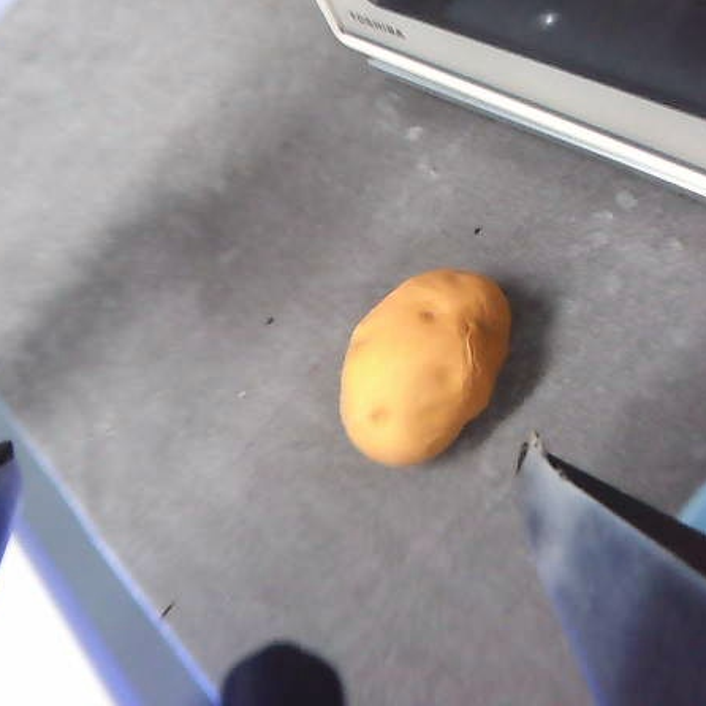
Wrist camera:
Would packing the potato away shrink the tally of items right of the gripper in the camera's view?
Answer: yes
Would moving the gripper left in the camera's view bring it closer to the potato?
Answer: no
